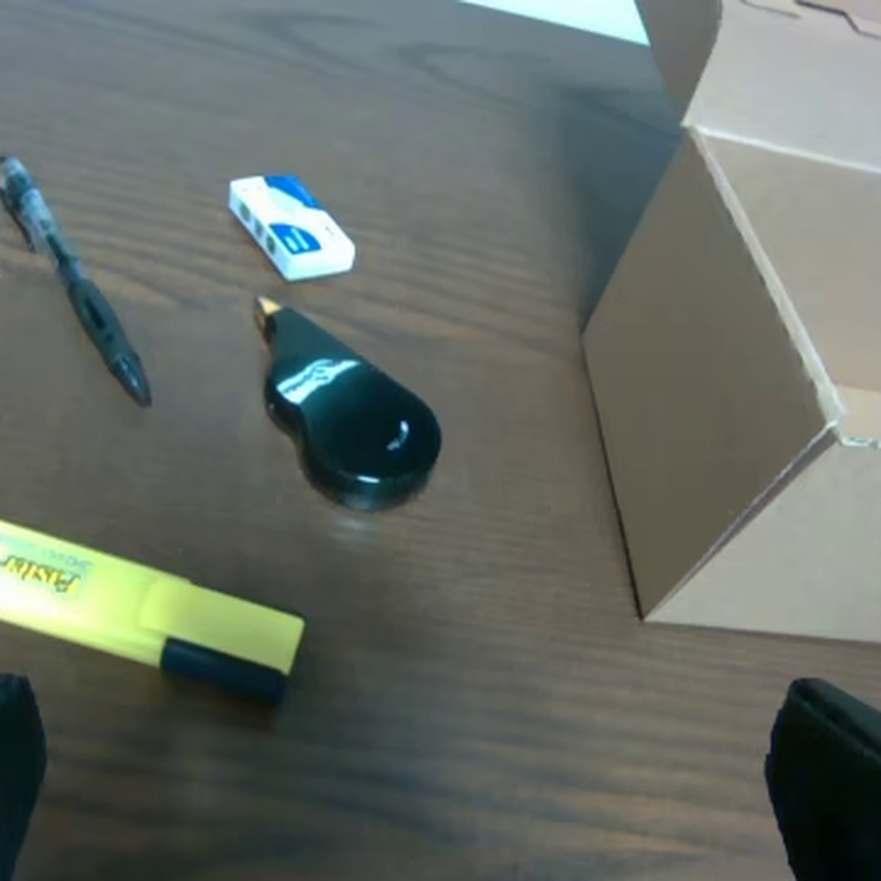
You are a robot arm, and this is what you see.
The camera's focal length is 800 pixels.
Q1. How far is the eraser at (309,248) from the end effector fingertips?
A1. 9.7 inches

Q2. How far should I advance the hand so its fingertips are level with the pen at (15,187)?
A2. 9.8 inches

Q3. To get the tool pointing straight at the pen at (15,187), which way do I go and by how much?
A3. left 5.9 inches and up 1.0 inches

